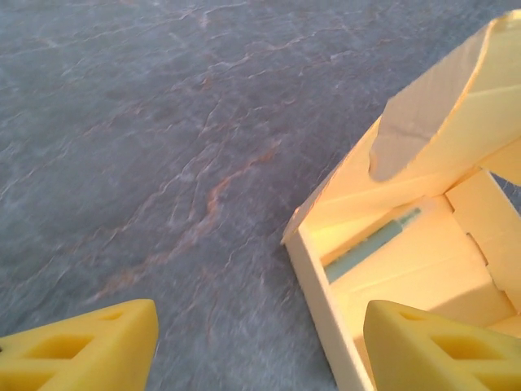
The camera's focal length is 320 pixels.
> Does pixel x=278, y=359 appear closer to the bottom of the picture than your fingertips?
Yes.
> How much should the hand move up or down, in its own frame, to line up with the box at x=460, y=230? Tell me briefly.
Move the gripper 0.065 m down.
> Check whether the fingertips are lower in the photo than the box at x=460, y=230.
Yes.
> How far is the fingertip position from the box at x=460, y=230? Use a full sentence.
The gap from the gripper tips to the box at x=460, y=230 is around 0.232 m.
